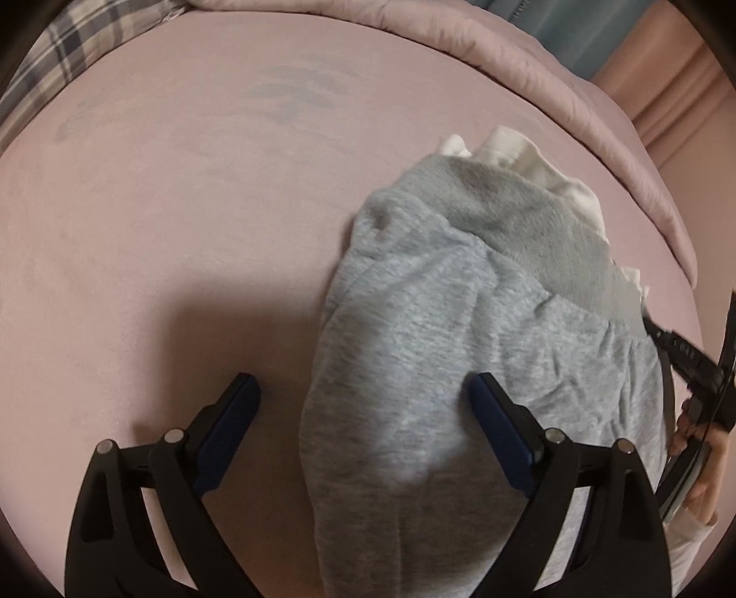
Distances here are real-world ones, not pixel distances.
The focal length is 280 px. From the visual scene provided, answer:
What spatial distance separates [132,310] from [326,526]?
0.394 feet

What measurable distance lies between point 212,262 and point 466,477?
0.14 m

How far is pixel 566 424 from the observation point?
0.352ft

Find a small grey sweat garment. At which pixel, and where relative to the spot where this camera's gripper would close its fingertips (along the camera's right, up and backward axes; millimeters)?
[460, 299], offset (39, 35, 17)

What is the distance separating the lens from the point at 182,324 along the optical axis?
10.1cm

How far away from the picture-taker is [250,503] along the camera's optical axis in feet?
0.27

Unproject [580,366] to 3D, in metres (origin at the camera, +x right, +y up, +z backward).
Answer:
(0.115, -0.036, -0.118)

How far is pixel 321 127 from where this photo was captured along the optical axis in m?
0.16

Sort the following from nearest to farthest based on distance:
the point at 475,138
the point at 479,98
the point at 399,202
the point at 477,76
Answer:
the point at 399,202
the point at 475,138
the point at 479,98
the point at 477,76

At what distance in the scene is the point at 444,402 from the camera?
0.10 m

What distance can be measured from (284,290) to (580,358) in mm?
155

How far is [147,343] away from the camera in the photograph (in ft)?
0.30

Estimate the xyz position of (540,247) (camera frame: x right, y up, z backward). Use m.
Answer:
(0.084, 0.026, -0.118)

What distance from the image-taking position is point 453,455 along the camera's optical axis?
0.10 metres

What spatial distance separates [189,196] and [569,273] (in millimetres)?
204

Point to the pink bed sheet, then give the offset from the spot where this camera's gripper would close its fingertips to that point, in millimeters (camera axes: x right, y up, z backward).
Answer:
[161,229], offset (-103, 70, 20)

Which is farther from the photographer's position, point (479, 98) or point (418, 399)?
point (479, 98)

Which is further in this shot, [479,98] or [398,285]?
[479,98]

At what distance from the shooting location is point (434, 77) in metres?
0.26

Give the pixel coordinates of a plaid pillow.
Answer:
(92, 41)
